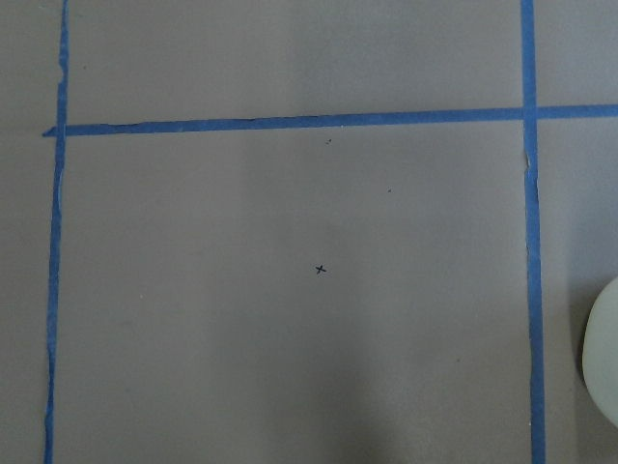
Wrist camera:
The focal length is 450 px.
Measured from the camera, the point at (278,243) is 37 cm away.
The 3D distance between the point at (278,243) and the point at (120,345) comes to 16 cm.
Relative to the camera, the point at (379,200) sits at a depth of 36 cm.
